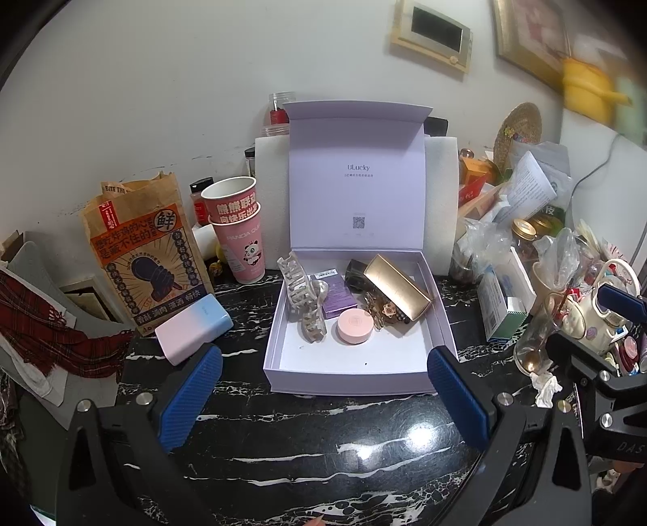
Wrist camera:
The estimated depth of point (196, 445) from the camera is 22.2 cm.
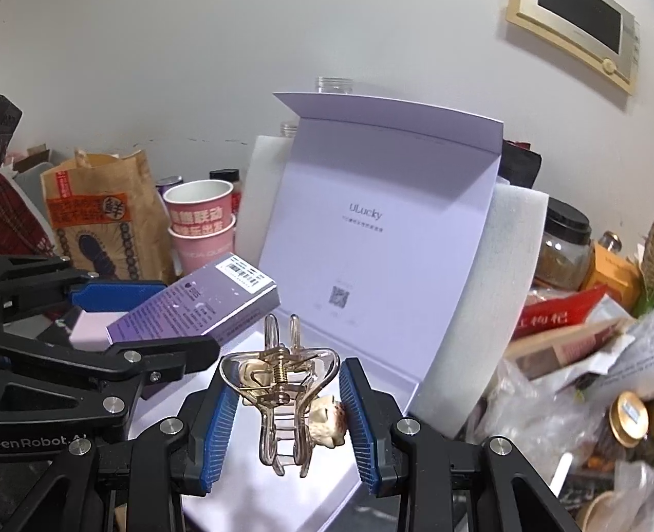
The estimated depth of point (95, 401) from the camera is 6.9 cm.
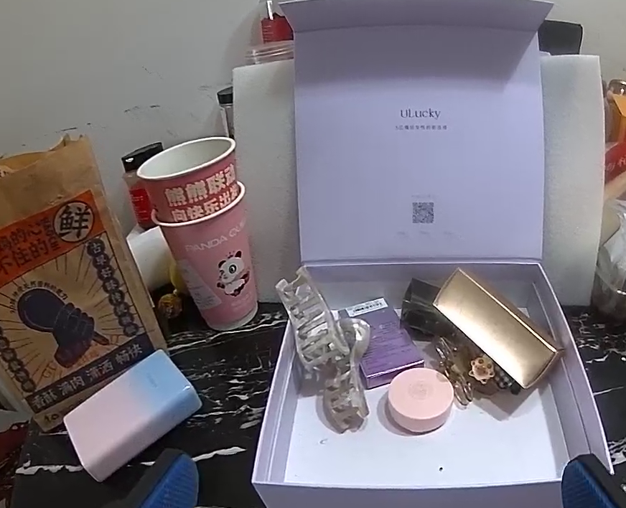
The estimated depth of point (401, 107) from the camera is 37.7 cm.
